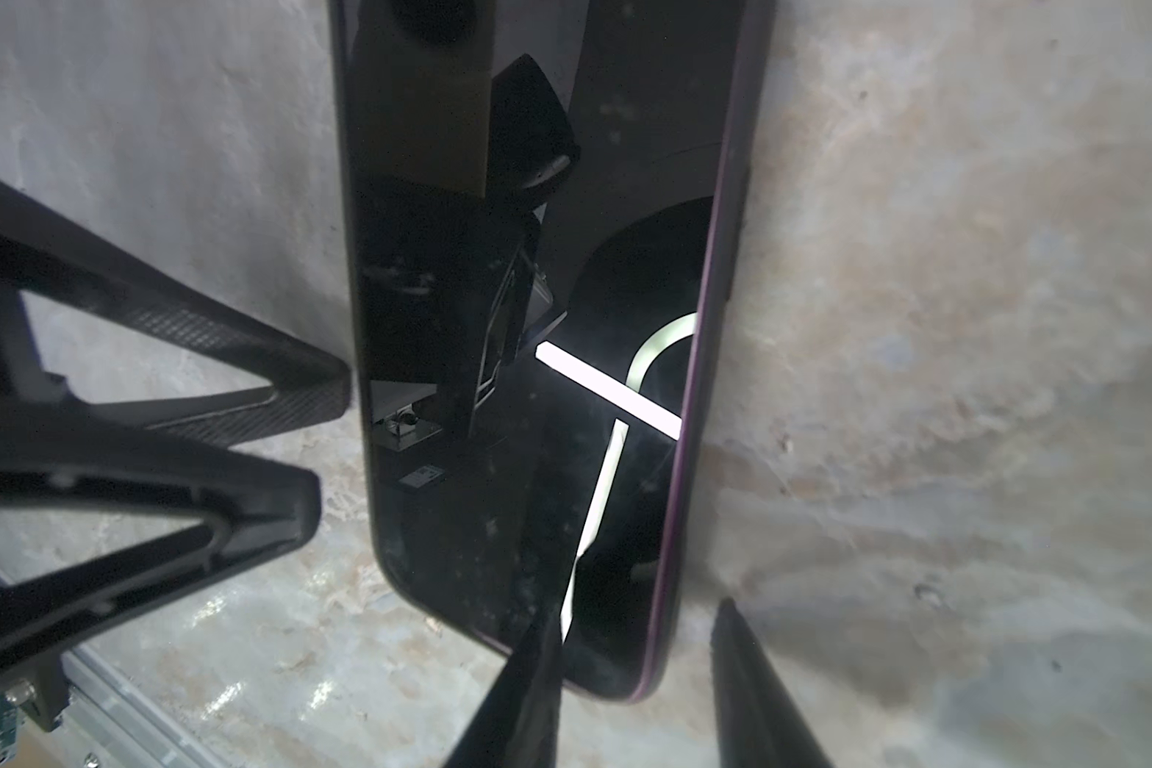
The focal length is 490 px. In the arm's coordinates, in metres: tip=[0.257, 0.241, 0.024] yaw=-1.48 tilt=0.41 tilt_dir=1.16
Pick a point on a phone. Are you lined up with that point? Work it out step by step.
Phone: at (534, 257)
Going straight down, the gripper lands at: (638, 622)
Gap right in the picture ≈ -0.021 m
Gap up in the picture ≈ 0.065 m
Picture right, in the arm's axes = (cos(yaw), sin(yaw)) = (cos(-1.48), sin(-1.48)) = (0.091, -0.996)
Picture up, in the arm's axes = (-sin(yaw), cos(yaw)) = (0.996, 0.091)
Move = gap right · picture right + gap up · picture up = -0.021 · (0.091, -0.996) + 0.065 · (0.996, 0.091) = (0.063, 0.027) m
New position = tip + move = (0.257, 0.241) + (0.063, 0.027) = (0.320, 0.268) m
Distance to move = √(0.063² + 0.027²) = 0.069 m
Lined up (within 0.02 m)? 0.069 ≥ 0.02, so no
